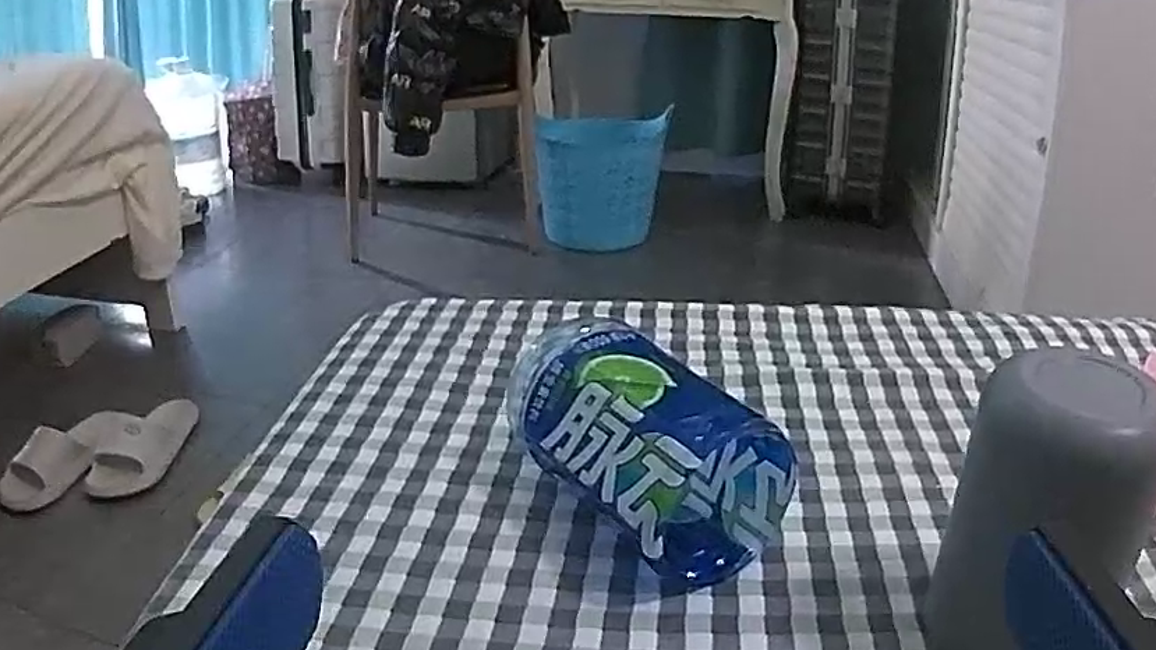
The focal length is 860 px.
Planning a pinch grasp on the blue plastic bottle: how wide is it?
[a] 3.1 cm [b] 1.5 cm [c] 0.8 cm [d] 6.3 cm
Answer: d
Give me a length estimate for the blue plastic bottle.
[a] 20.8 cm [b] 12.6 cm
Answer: b
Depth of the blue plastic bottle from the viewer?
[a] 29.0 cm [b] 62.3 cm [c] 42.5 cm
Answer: a
